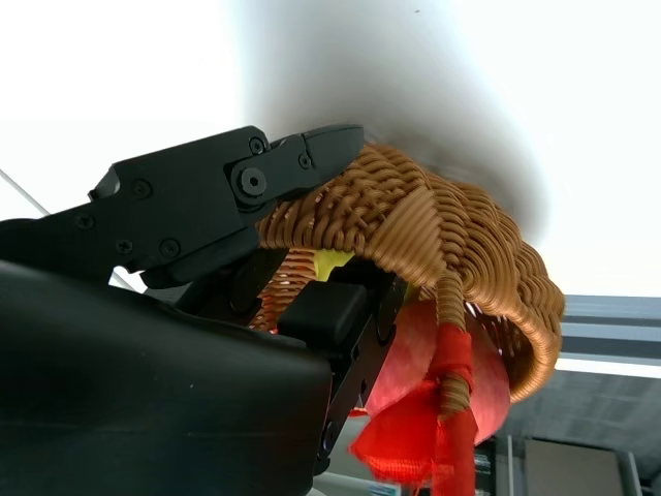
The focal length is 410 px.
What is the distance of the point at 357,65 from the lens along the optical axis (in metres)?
0.176

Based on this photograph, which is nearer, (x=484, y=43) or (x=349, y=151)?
(x=349, y=151)

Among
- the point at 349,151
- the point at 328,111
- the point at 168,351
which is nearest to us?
the point at 168,351

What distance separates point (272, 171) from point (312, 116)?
120 millimetres

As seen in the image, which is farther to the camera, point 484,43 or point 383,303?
point 484,43

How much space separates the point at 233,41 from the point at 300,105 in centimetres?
4.1

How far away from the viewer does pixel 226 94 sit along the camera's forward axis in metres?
0.203

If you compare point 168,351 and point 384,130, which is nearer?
point 168,351

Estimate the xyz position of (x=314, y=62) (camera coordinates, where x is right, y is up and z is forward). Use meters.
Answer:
(-0.008, 0.083, 0.179)

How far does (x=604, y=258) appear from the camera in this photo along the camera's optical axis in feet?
0.790

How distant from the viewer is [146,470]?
0.060m

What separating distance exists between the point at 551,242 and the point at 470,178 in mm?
71

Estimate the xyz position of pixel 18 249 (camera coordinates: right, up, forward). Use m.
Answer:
(-0.049, 0.000, 0.063)

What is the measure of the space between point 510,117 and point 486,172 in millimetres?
34

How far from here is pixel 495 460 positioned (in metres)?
2.881

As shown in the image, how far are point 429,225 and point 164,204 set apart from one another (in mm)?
82

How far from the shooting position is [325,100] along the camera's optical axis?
0.637 ft

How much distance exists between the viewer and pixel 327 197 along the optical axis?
12.9 cm

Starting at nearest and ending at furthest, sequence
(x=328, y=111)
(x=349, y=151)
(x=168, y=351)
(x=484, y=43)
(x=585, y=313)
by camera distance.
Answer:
(x=168, y=351)
(x=349, y=151)
(x=484, y=43)
(x=328, y=111)
(x=585, y=313)

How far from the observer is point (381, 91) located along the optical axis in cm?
18.4

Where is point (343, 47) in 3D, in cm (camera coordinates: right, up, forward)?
(0.4, 8.6, 17.1)

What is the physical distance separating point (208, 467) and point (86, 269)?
0.039m

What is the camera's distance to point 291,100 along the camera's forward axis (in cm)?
19.8
